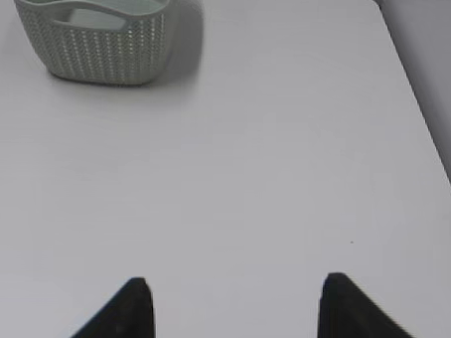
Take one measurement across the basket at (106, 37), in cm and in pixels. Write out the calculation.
Real size ≈ 13.4 cm
Edges: (29, 37), (172, 37)
Apparent size = 172 - 29 = 143 px
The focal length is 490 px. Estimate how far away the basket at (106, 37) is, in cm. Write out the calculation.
Depth = focal length * real size / apparent size = 490 * 13.4 / 143 = 45.9 cm
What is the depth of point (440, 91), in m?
0.533
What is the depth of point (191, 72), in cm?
53.3
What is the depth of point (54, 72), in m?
0.495
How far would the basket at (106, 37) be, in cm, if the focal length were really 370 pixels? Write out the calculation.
Depth = focal length * real size / apparent size = 370 * 13.4 / 143 = 34.7 cm
